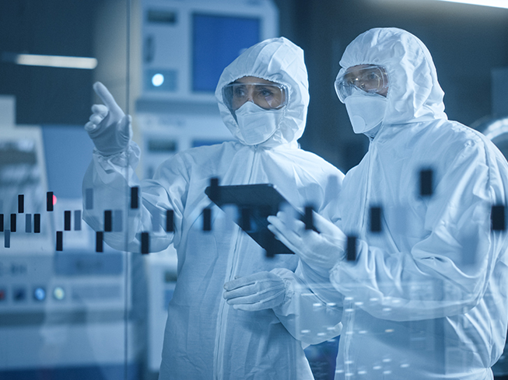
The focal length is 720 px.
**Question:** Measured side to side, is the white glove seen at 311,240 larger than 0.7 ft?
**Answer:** no

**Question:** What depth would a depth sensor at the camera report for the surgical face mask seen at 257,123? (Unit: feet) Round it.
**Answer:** 6

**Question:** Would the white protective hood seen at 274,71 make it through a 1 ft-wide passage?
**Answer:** yes

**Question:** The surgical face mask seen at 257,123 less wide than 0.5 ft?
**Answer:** yes

